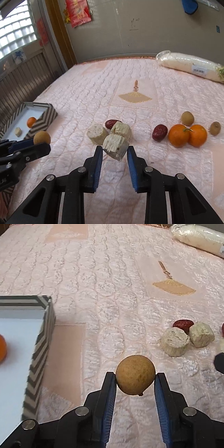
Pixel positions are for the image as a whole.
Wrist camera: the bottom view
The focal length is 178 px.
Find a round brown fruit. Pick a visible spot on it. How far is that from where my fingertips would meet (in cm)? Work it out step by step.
Where the fingertips would meet: at (133, 382), depth ≈ 13.1 cm
Round brown fruit: at (135, 369), depth ≈ 11.2 cm
Ahead = object depth - fingertip depth = 11.2 - 13.1 = -1.9 cm
Right of the fingertips ≈ 0.1 cm
Down from the fingertips ≈ -1.4 cm
Distance = √(ahead² + right² + down²) = √((-1.9)² + 0.1² + (-1.4)²) = 2.4 cm
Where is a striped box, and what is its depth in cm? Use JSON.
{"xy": [41, 344], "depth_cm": 14.5}
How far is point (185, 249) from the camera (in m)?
0.399
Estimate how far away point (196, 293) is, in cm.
28.8
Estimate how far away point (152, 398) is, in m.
0.164
